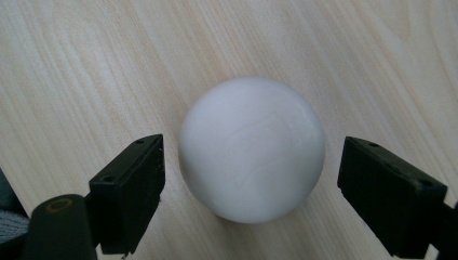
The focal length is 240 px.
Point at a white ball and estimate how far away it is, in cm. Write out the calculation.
Pixel: (252, 148)
Edges: (252, 77), (252, 223)
Apparent size = 223 − 77 = 146 px
Physical size ≈ 6.4 cm
Distance from the camera = focal length × physical size ÷ apparent size = 240 × 6.4 ÷ 146 = 10.5 cm
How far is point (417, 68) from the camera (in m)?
0.136
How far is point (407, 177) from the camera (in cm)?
6.4
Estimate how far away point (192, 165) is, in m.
0.102
